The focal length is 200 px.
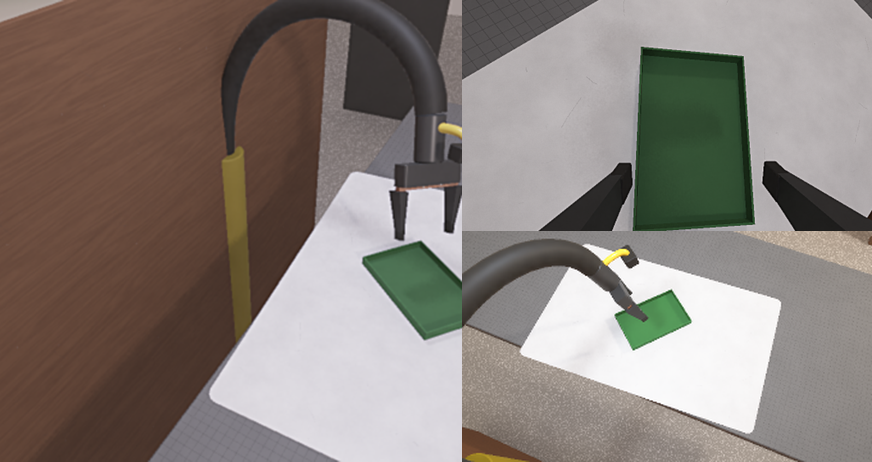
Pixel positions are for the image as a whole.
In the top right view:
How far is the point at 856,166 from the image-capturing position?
230mm

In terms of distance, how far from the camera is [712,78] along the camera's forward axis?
0.237 m

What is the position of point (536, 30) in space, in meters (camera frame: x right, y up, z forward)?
(-0.141, 0.092, 0.238)

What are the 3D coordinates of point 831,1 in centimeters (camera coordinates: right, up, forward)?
(25.4, 17.5, 28.4)

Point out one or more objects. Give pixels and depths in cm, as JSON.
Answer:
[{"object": "tray", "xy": [692, 142], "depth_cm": 21.9}]

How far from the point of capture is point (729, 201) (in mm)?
208

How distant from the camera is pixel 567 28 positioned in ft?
0.788

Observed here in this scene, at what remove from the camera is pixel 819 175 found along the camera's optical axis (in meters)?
0.224

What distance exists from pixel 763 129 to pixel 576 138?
8.24 inches

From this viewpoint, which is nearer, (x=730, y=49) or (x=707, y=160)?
(x=707, y=160)

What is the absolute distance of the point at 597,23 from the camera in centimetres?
24.4

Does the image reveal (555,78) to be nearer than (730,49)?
Yes

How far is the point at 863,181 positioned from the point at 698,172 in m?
0.216

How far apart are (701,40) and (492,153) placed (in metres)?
0.249

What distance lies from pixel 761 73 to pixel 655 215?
210 mm

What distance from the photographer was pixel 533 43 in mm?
233

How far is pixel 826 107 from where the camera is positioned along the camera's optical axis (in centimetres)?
24.4
